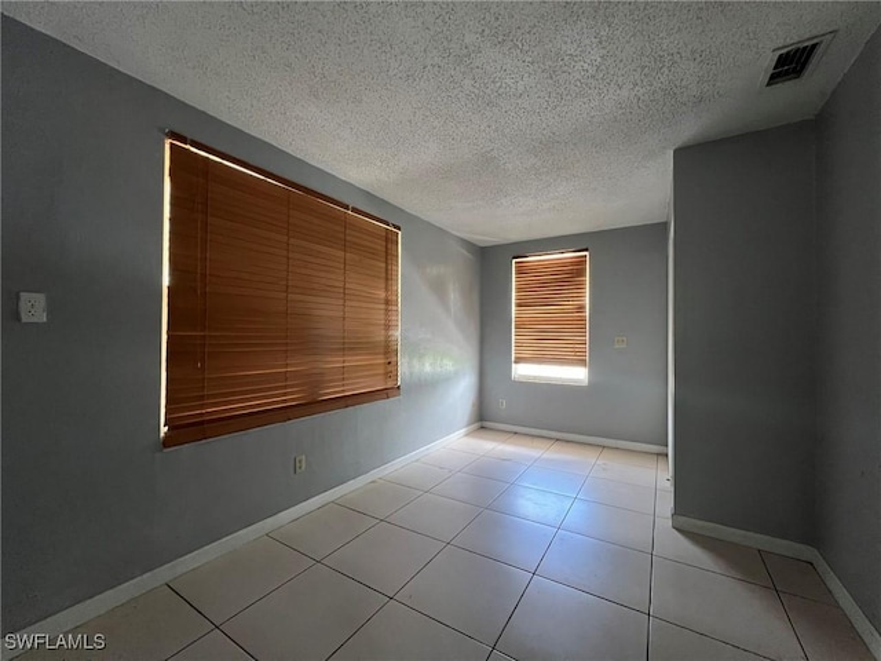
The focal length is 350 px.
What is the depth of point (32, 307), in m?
1.409
